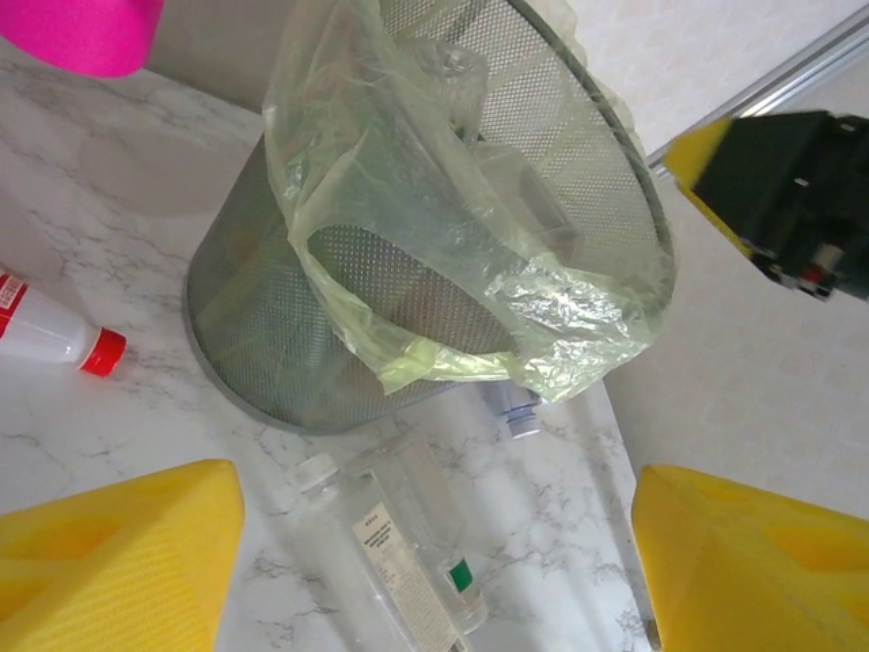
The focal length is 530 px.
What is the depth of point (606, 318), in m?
0.233
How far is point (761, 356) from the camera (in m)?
0.706
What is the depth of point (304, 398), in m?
0.376
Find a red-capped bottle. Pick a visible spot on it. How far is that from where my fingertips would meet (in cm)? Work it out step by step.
Where the fingertips would meet: at (438, 489), depth: about 9.5 cm
Red-capped bottle: at (48, 333), depth: about 31.7 cm
Forward = object depth - fingertip depth = 31.7 - 9.5 = 22.2 cm
Right of the fingertips: about -23.3 cm
Down from the fingertips: about -2.4 cm
Total distance = sqrt(forward^2 + right^2 + down^2) = sqrt(22.2^2 + (-23.3)^2 + (-2.4)^2) = 32.3 cm
